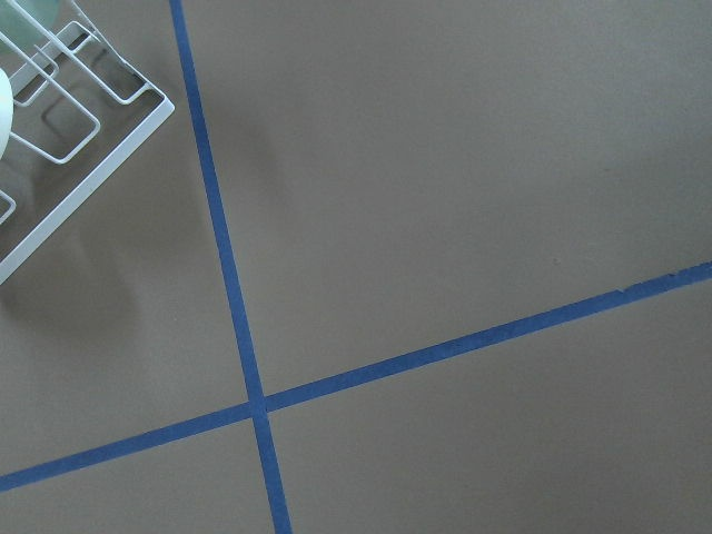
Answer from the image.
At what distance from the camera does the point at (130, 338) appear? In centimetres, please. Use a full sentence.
The point at (130, 338) is at a depth of 35.3 centimetres.

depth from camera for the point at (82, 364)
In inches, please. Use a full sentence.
Along the camera's viewing axis, the point at (82, 364) is 13.9 inches out.

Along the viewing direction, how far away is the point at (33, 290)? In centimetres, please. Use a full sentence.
From the viewpoint of this photo, the point at (33, 290) is 37.5 centimetres away.

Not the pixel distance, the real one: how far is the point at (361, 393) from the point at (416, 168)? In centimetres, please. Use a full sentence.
The Euclidean distance from the point at (361, 393) to the point at (416, 168) measures 15.6 centimetres.

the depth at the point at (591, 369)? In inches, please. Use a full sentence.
From the lens, the point at (591, 369) is about 11.9 inches away.

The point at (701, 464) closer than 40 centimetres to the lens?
yes

